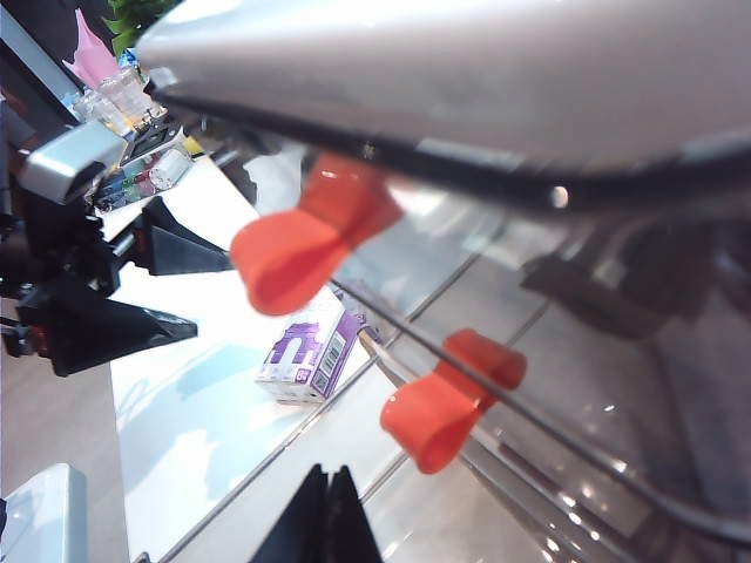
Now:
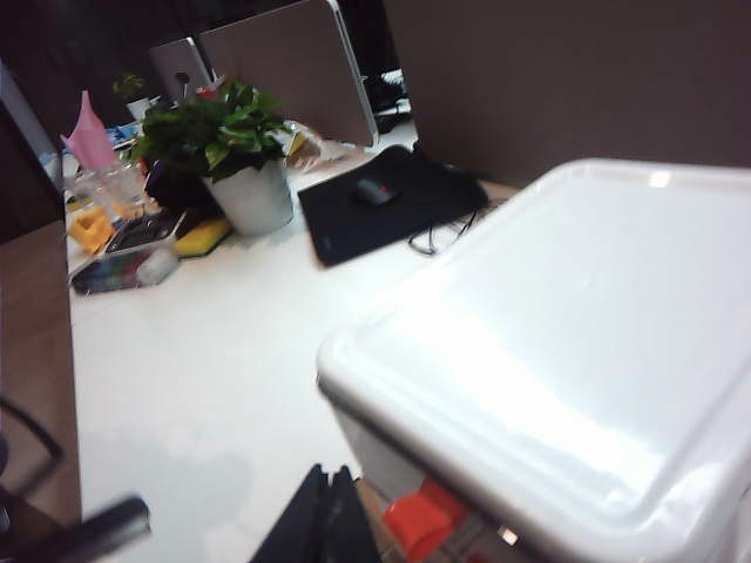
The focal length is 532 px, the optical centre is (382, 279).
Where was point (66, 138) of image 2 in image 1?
[71, 65]
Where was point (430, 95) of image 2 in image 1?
out of view
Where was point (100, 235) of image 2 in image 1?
hidden
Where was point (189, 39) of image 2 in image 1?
out of view
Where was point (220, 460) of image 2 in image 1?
[244, 344]
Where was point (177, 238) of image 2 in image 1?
[186, 135]
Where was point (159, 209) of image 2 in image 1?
[165, 110]
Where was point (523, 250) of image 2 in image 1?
out of view
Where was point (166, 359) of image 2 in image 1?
hidden
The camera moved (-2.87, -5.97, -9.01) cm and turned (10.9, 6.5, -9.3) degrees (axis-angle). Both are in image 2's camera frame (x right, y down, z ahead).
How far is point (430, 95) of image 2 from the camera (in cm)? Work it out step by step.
Same point in image 1: out of view, so can't triangulate
Depth by eye ≈ 91.7 cm
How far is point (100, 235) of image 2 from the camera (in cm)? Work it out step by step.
Same point in image 1: hidden, so can't triangulate
Depth by eye ≈ 123.4 cm
